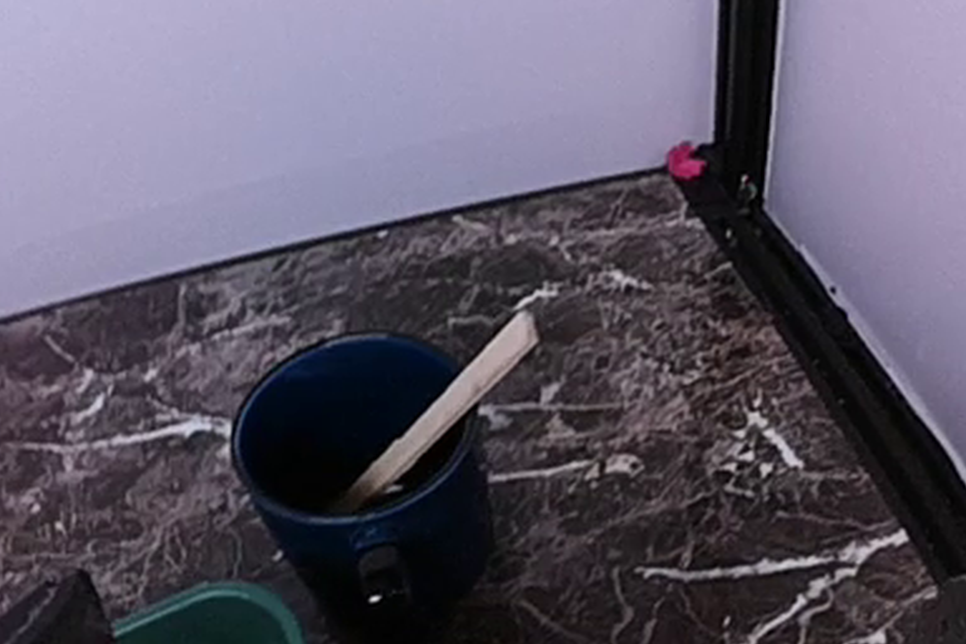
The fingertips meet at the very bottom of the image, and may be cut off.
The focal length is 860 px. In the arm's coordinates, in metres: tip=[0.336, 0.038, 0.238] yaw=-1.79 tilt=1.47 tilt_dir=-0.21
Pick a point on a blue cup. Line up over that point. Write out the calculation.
Blue cup: pixel (391, 564)
Spot straight below the gripper: below the image
Error right in the image ~ -0.052 m
Error up in the image ~ 0.111 m
Image right, in the arm's axes = (cos(yaw), sin(yaw)) = (cos(-1.79), sin(-1.79)) = (-0.217, -0.976)
Image up, in the arm's axes = (-sin(yaw), cos(yaw)) = (0.976, -0.217)
Move = error right * image right + error up * image up = -0.052 * (-0.217, -0.976) + 0.111 * (0.976, -0.217) = (0.120, 0.027) m
Goal = tip + move = (0.336, 0.038) + (0.120, 0.027) = (0.456, 0.065) m
Distance to move = sqrt(0.120**2 + 0.027**2) = 0.123 m
Lined up before moving (within 0.02 m)? 0.123 >= 0.02, so no
